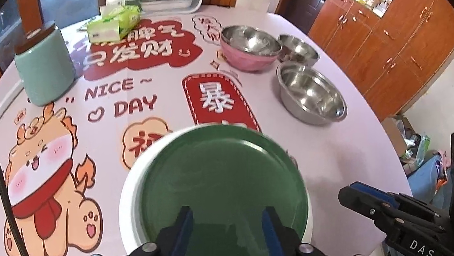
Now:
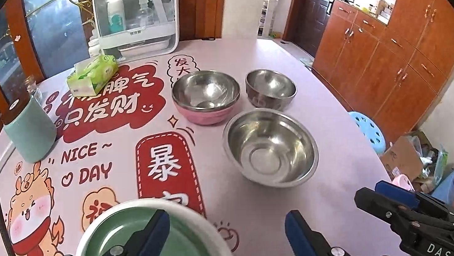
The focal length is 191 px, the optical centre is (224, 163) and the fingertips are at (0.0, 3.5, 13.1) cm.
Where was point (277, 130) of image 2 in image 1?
[311, 84]
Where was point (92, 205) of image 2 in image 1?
[137, 136]
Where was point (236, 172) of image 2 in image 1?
[283, 111]
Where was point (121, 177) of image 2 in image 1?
[170, 109]
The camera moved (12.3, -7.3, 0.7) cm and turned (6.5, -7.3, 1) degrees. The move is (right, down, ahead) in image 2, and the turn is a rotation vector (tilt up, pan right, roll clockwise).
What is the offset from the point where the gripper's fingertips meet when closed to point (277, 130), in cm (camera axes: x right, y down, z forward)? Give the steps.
Same point in image 1: (311, 84)
Lens distortion: too large to triangulate
Depth by eye ≈ 32.6 cm
Right of the camera ≈ 9.3 cm
Down from the camera ≈ -6.0 cm
From the fingertips = (right, down, depth) − fingertips = (9.3, -6.0, 32.6) − (0.0, 3.5, 13.1) = (9.3, -9.5, 19.5) cm
Between the fingers? no
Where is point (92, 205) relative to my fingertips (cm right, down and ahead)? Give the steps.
Same point in image 1: (137, 136)
Lens distortion: too large to triangulate
Depth by eye ≈ 24.6 cm
Right of the camera ≈ -21.1 cm
Down from the camera ≈ 6.6 cm
From the fingertips = (right, down, depth) − fingertips = (-21.1, 6.6, 24.6) − (0.0, 3.5, 13.1) = (-21.1, 3.1, 11.5) cm
Between the fingers? no
